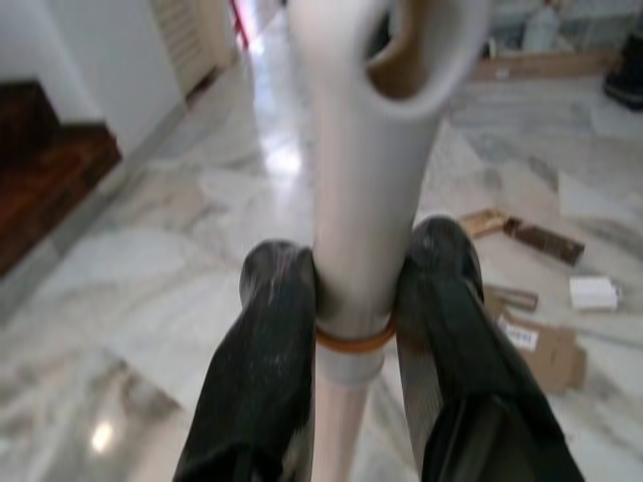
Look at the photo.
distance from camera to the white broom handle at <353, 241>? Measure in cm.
around 8.1 cm
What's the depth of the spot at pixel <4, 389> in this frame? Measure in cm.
around 98.6 cm
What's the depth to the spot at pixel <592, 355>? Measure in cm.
around 87.1 cm
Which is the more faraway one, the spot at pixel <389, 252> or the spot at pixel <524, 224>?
the spot at pixel <524, 224>
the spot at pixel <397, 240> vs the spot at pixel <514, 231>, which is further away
the spot at pixel <514, 231>
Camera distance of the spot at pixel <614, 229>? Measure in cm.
around 113.5 cm
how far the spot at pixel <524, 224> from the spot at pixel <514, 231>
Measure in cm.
around 3.5 cm
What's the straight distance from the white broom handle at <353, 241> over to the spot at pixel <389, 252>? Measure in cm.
around 0.9 cm
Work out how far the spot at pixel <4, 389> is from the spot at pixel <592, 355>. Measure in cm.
around 135.8 cm
